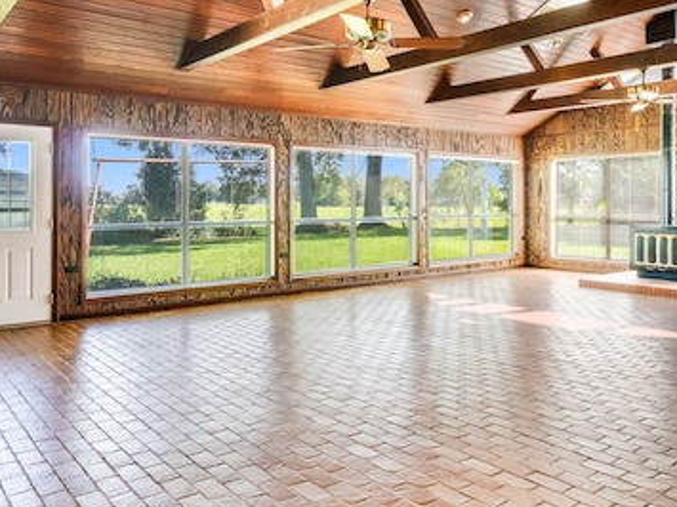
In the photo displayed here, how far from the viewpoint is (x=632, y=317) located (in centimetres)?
657

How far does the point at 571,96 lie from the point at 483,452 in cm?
738

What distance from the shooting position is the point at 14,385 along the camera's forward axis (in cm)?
495

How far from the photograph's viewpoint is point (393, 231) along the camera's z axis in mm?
10455

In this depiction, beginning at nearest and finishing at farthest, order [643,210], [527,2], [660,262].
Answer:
1. [527,2]
2. [660,262]
3. [643,210]

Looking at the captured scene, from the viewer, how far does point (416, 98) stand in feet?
29.7

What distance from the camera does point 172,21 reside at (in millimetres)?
6338

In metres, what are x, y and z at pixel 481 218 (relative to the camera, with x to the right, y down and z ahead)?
(2.74, -0.67, 11.35)

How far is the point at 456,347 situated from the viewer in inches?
219

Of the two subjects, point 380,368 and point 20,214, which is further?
point 20,214

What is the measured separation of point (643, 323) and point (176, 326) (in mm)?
5039

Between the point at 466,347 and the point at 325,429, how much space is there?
7.21 ft

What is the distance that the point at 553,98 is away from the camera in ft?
31.9

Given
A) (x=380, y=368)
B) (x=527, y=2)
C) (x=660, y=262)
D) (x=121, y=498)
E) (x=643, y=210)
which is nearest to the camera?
(x=121, y=498)

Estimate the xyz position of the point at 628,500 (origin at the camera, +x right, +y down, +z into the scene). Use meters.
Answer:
(1.30, 1.10, 2.64)

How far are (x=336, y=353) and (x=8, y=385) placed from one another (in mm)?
2404

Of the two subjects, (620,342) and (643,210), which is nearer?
(620,342)

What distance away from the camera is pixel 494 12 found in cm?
724

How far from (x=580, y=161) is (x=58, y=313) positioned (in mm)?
8690

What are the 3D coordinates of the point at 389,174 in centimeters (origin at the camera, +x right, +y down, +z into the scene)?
(91, -138, 1048)

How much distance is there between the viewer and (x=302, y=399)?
431 cm

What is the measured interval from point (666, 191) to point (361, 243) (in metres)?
4.84

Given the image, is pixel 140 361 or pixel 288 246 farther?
pixel 288 246
